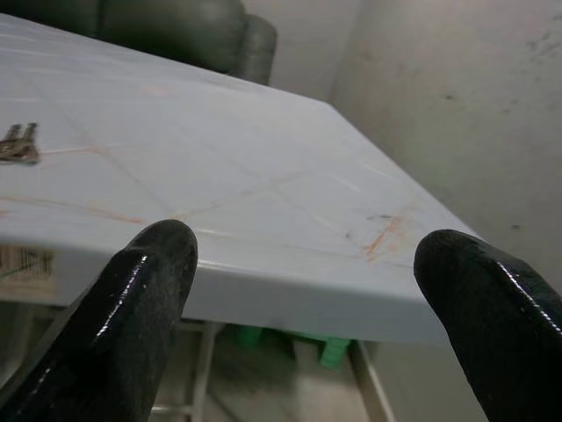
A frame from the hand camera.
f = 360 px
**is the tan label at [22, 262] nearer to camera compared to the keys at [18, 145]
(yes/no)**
Yes.

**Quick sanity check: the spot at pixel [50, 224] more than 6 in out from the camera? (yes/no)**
Yes.

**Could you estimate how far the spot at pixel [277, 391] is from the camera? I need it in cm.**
It's roughly 95 cm from the lens.

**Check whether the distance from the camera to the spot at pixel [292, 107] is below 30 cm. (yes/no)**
No.

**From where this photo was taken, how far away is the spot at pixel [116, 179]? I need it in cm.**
About 26 cm.

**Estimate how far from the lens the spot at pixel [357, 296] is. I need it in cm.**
Looks like 24 cm.

